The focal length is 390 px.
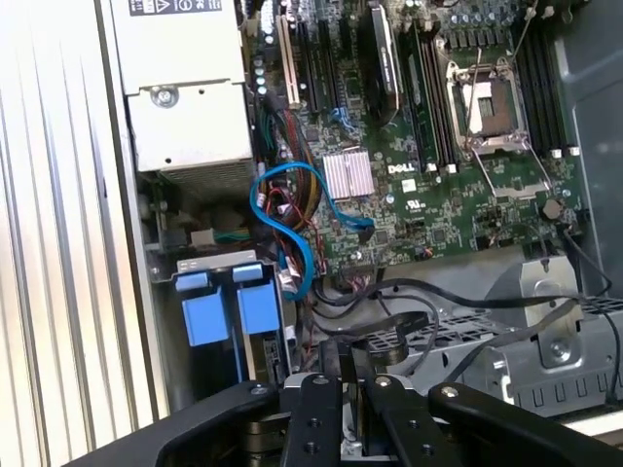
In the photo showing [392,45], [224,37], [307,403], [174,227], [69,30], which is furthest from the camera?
[69,30]

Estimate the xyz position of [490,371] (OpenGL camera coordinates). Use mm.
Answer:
(116, -86, -247)

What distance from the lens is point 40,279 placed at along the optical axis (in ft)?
1.130

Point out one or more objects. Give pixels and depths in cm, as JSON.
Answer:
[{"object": "blue-framed disk", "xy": [258, 309], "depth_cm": 21.9}]

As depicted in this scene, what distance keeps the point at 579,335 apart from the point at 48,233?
1.525 feet

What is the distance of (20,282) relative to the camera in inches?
13.47

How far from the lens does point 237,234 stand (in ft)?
0.954

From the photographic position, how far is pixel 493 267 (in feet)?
1.312

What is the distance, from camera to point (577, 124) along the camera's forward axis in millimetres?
397

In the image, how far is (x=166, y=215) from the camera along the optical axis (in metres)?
0.240

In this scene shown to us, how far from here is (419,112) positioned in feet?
1.204

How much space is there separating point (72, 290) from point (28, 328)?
0.160 feet

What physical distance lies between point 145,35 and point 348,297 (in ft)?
0.840

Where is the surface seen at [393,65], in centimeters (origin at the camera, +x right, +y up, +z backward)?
(6.6, 13.9, -30.7)

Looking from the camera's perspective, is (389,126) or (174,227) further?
(389,126)

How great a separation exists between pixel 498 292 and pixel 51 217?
1.328 feet

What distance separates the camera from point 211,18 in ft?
0.702

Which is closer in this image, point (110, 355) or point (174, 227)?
point (174, 227)
